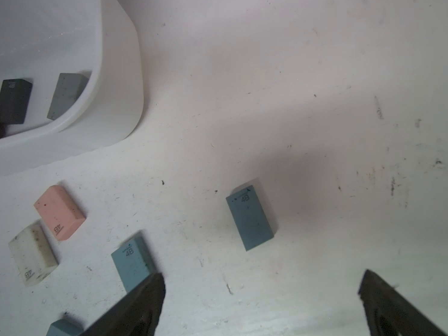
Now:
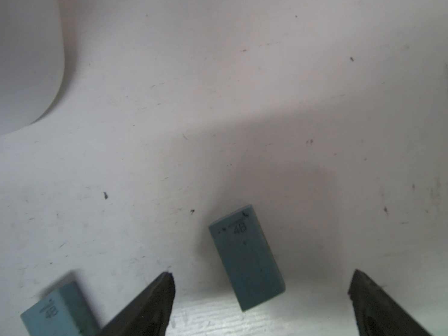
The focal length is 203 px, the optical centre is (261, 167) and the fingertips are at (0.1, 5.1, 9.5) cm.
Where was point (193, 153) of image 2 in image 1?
[217, 155]
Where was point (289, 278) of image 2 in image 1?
[276, 229]
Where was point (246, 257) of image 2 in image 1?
[249, 216]
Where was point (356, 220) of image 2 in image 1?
[321, 195]
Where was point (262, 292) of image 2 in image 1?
[259, 238]
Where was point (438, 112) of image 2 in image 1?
[372, 125]
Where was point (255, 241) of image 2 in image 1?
[254, 206]
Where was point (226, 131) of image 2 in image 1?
[237, 141]
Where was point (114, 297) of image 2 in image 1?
[165, 247]
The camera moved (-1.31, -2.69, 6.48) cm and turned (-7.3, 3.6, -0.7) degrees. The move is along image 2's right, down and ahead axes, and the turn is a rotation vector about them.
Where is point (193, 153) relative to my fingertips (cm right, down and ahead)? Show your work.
Same point in image 1: (217, 155)
Lens distortion: small
Without the rotation = (217, 155) rotated by (7.3, -3.6, 0.7) degrees = (203, 128)
Disparity in y = 128 - 153 = -25 px
Pixels from centre = 128 - 167 = -39 px
Depth = (focal length * move down - pixels from centre * move ahead) / disparity = (203 * (-2.69) - (-39) * 6.48) / (-25) = (-546.07 - (-252.72)) / (-25) = -293.35 / (-25) = 11.7 cm
Right of the camera = (x - centre x) * depth / focal length = (193 - 261) * 11.7 / 203 = -3.9 cm
Down from the camera = (y - centre y) * depth / focal length = (153 - 167) * 11.7 / 203 = -0.8 cm
Offset = (right, down, depth) - fingertips = (-3.9, -0.8, 11.7) - (0.1, 5.1, 9.5) = (-4.0, -5.9, 2.2) cm
If I closed now, would that point be between the fingertips? no
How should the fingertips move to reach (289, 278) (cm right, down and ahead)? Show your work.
Same point in image 1: (276, 229)
Lens distortion: small
Without the rotation = (276, 229) rotated by (7.3, -3.6, 0.7) degrees = (262, 202)
Disparity in y = 202 - 278 = -76 px
Pixels from centre = 202 - 167 = 35 px
Depth = (focal length * move down - pixels from centre * move ahead) / disparity = (203 * (-2.69) - 35 * 6.48) / (-76) = (-546.07 - 226.8) / (-76) = -772.87 / (-76) = 10.2 cm
Right of the camera ~ 1.4 cm
Down from the camera ~ 5.2 cm
Offset = (right, down, depth) - fingertips = (1.4, 5.2, 10.2) - (0.1, 5.1, 9.5) = (1.3, 0.1, 0.7) cm
If I closed now, would that point be between the fingertips? maybe
